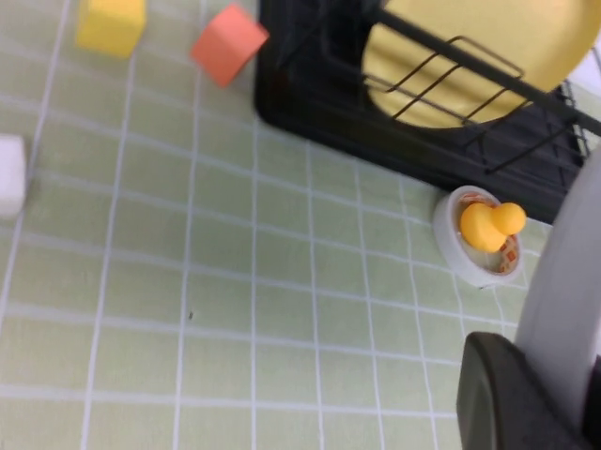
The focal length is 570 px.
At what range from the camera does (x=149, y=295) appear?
358 millimetres

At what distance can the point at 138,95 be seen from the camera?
420 mm

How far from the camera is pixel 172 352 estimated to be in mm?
350

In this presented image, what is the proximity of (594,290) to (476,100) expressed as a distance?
437mm

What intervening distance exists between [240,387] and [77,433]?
10.0 centimetres

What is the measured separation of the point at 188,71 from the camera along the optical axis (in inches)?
17.98

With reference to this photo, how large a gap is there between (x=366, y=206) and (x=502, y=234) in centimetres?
12.8

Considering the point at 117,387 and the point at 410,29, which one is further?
the point at 410,29

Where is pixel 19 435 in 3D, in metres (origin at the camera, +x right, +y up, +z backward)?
(-0.141, -0.103, -0.290)

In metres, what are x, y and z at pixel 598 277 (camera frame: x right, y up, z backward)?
(0.048, -0.007, -0.092)

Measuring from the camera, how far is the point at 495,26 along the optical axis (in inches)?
18.37

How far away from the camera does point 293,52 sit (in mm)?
453

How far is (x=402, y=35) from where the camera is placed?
397mm

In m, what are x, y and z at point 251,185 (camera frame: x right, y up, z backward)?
(-0.036, 0.037, -0.441)

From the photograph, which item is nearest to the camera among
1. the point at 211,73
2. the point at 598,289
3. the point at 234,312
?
the point at 598,289

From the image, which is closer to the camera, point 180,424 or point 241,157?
point 180,424

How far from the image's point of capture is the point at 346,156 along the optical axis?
0.513 m

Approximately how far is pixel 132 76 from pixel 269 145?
118 mm

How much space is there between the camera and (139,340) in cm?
34.2

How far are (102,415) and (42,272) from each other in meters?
0.089

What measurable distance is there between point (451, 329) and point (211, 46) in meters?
0.306

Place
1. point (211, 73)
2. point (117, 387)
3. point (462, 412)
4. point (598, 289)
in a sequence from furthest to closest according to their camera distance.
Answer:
1. point (211, 73)
2. point (117, 387)
3. point (462, 412)
4. point (598, 289)

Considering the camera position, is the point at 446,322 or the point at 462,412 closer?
the point at 462,412
